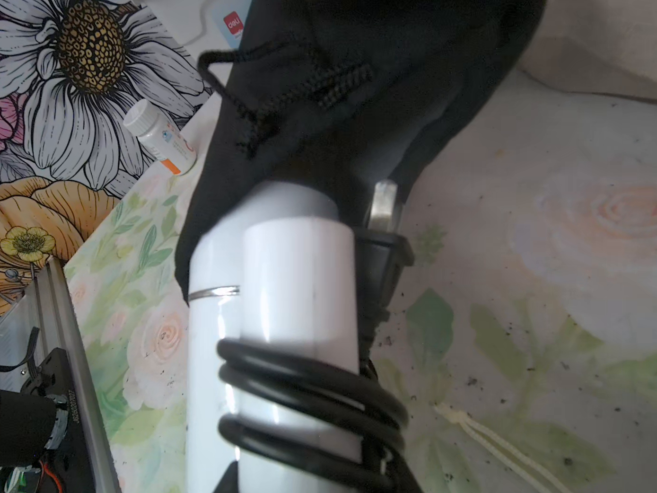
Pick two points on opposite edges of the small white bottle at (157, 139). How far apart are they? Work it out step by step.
Real size ≈ 4.1 cm
Opposite edges: (148, 149), (173, 124)
Apparent size = √((173 - 148)² + (149 - 124)²) = 35 px
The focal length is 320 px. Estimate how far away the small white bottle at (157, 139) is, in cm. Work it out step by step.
Depth = focal length × real size / apparent size = 320 × 4.1 / 35 = 37.5 cm
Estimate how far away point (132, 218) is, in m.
0.44
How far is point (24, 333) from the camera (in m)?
0.44
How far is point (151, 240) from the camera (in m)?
0.40
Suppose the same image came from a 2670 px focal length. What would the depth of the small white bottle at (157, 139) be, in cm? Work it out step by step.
Depth = focal length × real size / apparent size = 2670 × 4.1 / 35 = 312.8 cm
